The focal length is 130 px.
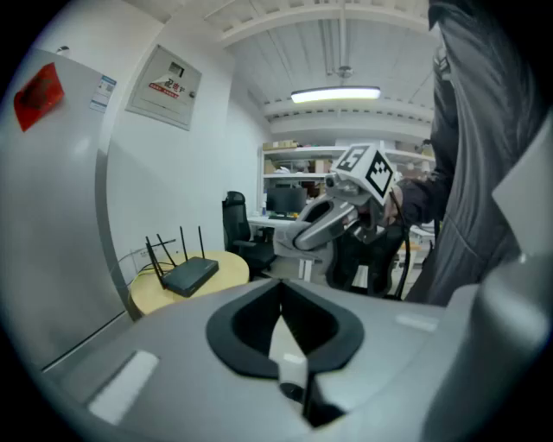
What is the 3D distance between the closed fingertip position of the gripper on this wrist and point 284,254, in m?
0.080

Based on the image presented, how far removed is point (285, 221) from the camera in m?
1.575

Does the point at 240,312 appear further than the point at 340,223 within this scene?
No

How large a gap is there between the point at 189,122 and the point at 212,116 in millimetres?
247

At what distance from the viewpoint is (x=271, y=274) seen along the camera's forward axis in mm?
1601

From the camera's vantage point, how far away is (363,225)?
0.625ft

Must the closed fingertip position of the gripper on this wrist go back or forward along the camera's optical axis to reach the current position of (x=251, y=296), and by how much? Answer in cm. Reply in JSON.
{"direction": "back", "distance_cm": 3.2}

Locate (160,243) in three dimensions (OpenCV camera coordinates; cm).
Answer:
(-71.3, 14.0, 62.9)

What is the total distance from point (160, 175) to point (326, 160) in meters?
2.054

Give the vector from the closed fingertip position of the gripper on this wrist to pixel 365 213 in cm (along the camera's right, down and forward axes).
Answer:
(12.7, -6.4, 6.8)

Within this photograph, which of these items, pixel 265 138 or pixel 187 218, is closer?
pixel 187 218

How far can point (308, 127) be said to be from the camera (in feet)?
6.728

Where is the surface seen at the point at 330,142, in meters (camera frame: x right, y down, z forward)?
(1.096, -1.647, 2.370)

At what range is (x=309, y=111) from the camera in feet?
6.466

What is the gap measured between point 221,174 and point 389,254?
1.416 m

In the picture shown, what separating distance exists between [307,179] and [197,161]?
160.9 cm

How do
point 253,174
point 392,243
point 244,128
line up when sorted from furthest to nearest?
point 253,174, point 244,128, point 392,243

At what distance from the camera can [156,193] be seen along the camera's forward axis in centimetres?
59.5

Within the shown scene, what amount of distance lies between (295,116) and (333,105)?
0.770 m

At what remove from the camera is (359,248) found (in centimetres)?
72.4

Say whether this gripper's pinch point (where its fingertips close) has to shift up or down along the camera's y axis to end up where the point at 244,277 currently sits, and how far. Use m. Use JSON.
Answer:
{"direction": "down", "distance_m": 0.202}

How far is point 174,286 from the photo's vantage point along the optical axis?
0.379m

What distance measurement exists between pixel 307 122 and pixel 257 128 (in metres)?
0.946

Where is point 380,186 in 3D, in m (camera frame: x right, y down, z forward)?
(0.142, -0.048, 0.150)

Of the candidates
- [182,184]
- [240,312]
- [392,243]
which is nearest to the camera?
[240,312]

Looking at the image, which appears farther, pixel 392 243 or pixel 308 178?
pixel 308 178

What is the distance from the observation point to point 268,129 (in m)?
2.170
